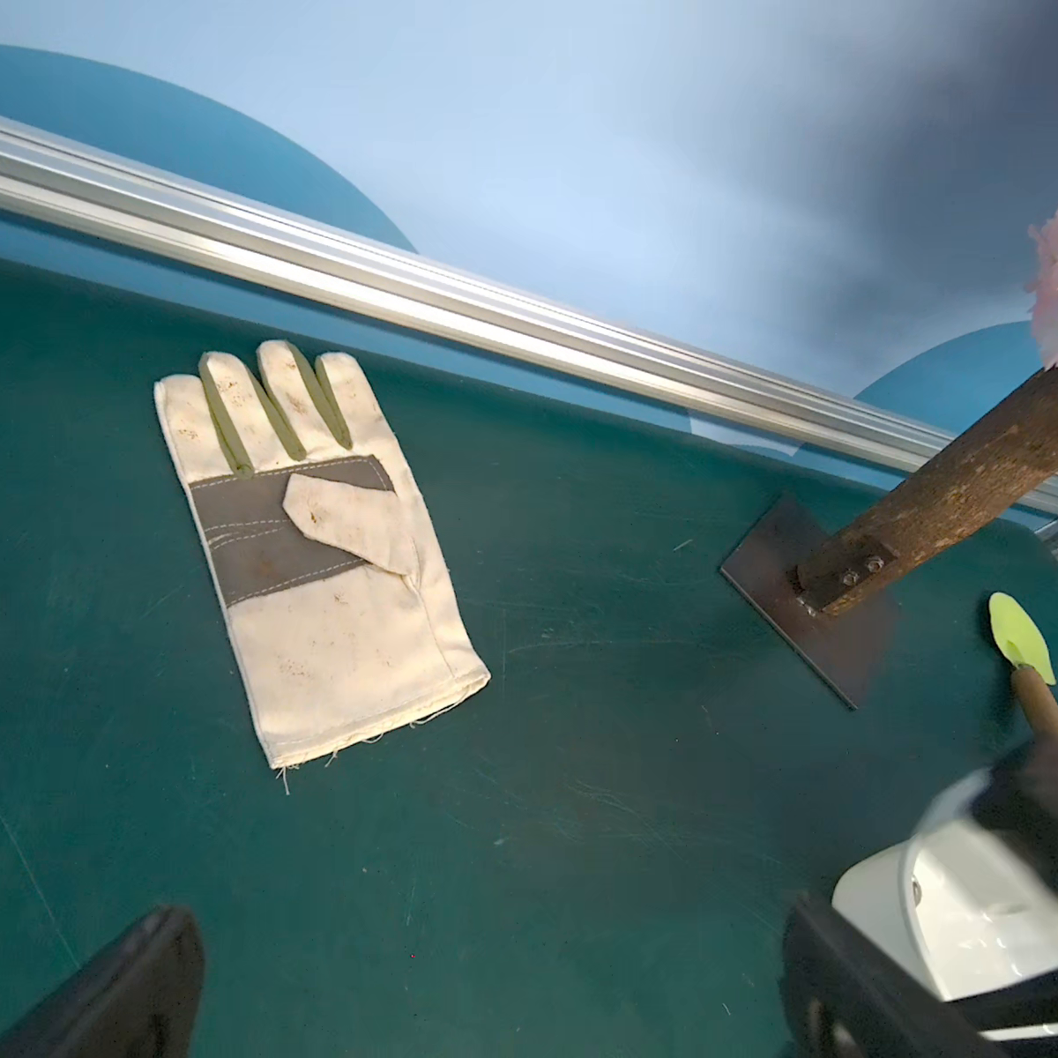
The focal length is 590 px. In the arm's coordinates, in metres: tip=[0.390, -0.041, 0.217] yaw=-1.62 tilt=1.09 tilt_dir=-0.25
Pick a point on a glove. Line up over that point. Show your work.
Glove: pixel (355, 659)
Going straight down, the gripper lands at: (322, 958)
Error right in the image ≈ -0.002 m
Error up in the image ≈ 0.127 m
Image right, in the arm's axes = (cos(yaw), sin(yaw)) = (cos(-1.62), sin(-1.62)) = (-0.049, -0.999)
Image up, in the arm's axes = (-sin(yaw), cos(yaw)) = (0.999, -0.049)
Move = error right × image right + error up × image up = -0.002 × (-0.049, -0.999) + 0.127 × (0.999, -0.049) = (0.127, -0.004) m
New position = tip + move = (0.390, -0.041) + (0.127, -0.004) = (0.517, -0.045) m
Length of the move = √(0.127² + (-0.004)²) = 0.127 m
Lined up to begin with (within 0.02 m)? 0.127 ≥ 0.02, so no
